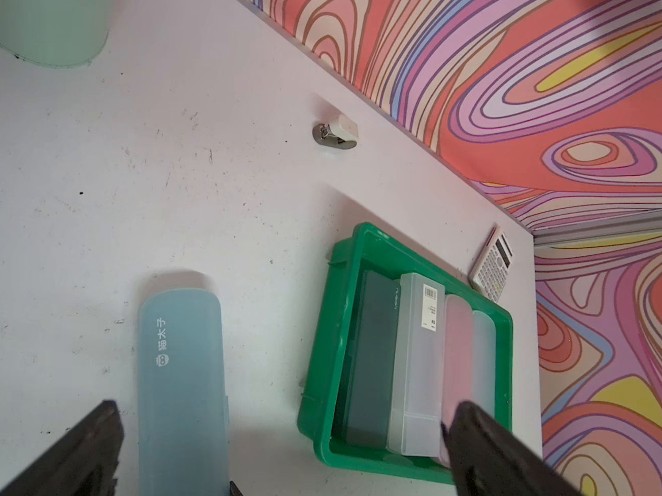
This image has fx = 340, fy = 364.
Relative to the end effector, the barcode sticker at pixel [429, 304] falls on the right.
The axial distance from the jaws to the barcode sticker at pixel [429, 304] is 32.7 centimetres.
